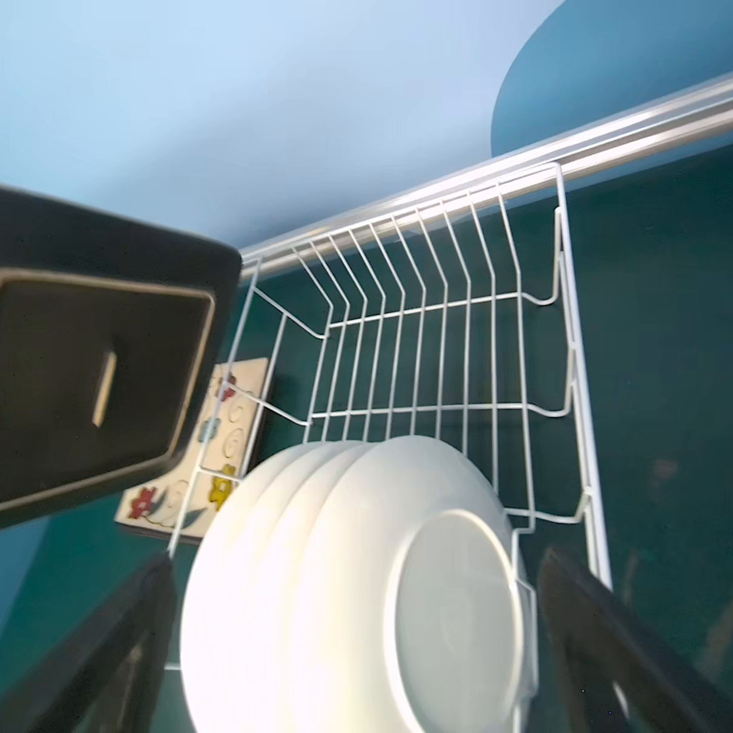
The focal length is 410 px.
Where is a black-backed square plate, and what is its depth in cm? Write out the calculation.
Location: (54, 309)
Endpoints: (5, 525), (69, 204)
Size in the image = √((69 - 5)² + (525 - 204)²) = 327 px
Physical size ≈ 18.7 cm
Depth = focal length × physical size / size in the image = 410 × 18.7 / 327 = 23.4 cm
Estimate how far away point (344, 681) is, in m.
0.189
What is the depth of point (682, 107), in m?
0.325
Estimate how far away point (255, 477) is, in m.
0.270
